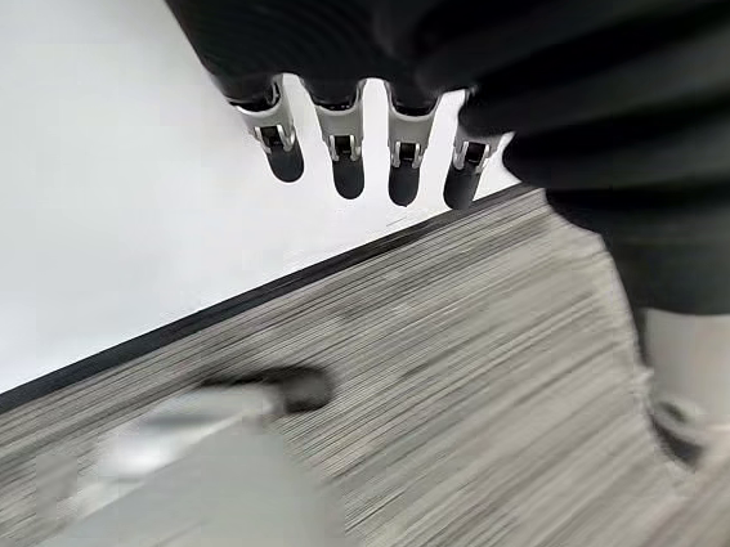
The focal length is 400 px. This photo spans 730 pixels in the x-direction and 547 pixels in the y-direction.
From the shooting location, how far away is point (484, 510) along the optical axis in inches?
24.50

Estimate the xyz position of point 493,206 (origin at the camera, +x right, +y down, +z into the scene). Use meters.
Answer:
(0.243, -0.126, 0.759)

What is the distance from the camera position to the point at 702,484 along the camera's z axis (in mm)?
748

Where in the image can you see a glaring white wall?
[97,193]

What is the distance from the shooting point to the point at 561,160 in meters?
0.072

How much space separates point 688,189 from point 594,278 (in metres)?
0.829

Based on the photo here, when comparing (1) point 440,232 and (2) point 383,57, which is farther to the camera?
(1) point 440,232

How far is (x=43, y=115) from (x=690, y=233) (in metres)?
0.230

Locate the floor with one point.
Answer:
(469, 388)

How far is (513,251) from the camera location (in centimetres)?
74.9

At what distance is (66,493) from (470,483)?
0.553m

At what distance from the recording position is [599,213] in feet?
0.268

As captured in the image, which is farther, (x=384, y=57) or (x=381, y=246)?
(x=381, y=246)

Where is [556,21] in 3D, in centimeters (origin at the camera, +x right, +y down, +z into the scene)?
(2.8, -3.6, 5.9)

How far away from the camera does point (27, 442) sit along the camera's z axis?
1.619 ft

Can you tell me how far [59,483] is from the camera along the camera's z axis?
0.490m

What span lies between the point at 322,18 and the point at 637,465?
0.915 m

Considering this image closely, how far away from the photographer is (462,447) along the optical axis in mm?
635
